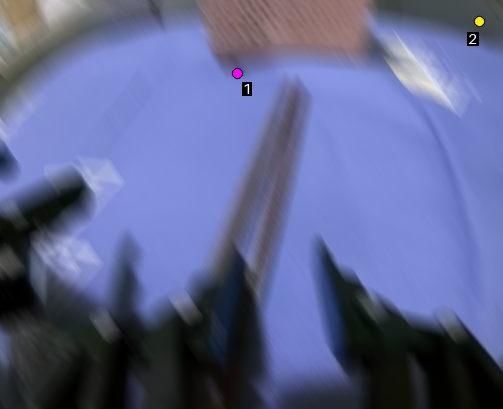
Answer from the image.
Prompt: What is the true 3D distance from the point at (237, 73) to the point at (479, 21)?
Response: 64.6 centimeters

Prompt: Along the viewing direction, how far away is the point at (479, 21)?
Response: 35.6 centimeters

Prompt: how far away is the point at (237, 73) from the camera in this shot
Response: 23.1 centimeters

